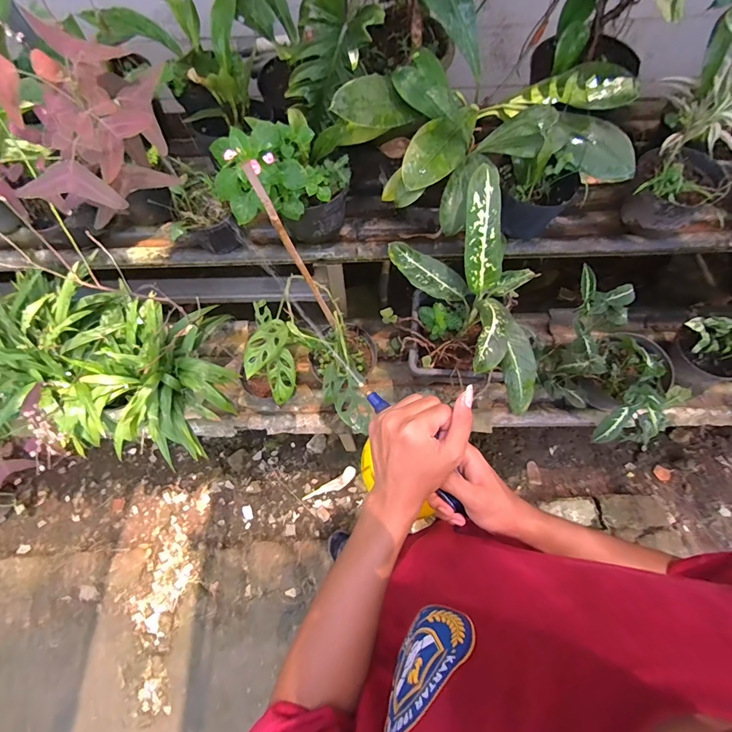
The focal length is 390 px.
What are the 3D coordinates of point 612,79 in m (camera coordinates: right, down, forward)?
(0.505, -0.586, 0.807)

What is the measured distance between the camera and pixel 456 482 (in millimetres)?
370

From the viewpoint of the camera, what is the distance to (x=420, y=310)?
3.338 ft

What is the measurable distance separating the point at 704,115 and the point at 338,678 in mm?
1065

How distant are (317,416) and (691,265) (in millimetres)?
1786

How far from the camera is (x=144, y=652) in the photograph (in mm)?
1318

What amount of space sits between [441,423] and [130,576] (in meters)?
1.558

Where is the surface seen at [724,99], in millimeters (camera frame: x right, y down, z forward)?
(633, -470, 696)

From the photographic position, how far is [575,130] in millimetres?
797

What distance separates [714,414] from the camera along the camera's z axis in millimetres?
1058

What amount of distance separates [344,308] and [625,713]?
1.075 meters

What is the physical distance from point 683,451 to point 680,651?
65.46 inches

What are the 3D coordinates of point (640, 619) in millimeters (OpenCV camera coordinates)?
(155, 144, 223)

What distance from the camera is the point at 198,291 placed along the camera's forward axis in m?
1.311

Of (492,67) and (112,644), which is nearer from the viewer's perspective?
(112,644)

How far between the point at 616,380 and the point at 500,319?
33.5 centimetres

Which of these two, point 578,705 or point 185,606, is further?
point 185,606

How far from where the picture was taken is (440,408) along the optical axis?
341 millimetres

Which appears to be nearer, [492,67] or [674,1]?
[674,1]

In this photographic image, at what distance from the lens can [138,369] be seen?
868 mm

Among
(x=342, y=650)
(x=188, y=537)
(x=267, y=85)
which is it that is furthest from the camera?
(x=188, y=537)

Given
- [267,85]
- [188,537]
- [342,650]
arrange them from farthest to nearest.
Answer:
[188,537] > [267,85] > [342,650]

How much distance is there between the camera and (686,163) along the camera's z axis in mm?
875
